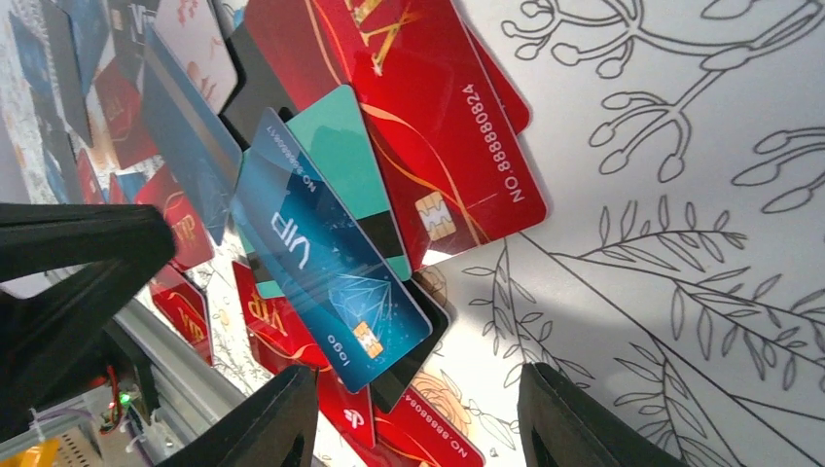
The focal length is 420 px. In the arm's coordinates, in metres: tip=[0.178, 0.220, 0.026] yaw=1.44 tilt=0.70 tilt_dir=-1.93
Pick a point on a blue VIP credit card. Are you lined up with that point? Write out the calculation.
Blue VIP credit card: at (344, 292)
Where the gripper would land if lowered vertically: (472, 348)
Error right in the picture: about -0.043 m
Error up in the picture: about 0.005 m
Picture right, in the arm's axes = (cos(yaw), sin(yaw)) = (cos(1.44), sin(1.44)) = (0.130, 0.991)
Picture up, in the arm's axes = (-sin(yaw), cos(yaw)) = (-0.991, 0.130)
Move = error right * picture right + error up * picture up = -0.043 * (0.130, 0.991) + 0.005 * (-0.991, 0.130) = (-0.011, -0.042) m
Goal = tip + move = (0.178, 0.220) + (-0.011, -0.042) = (0.167, 0.178) m
Distance to move = sqrt((-0.011)^2 + (-0.042)^2) = 0.043 m
Lined up (within 0.02 m)? 0.043 >= 0.02, so no
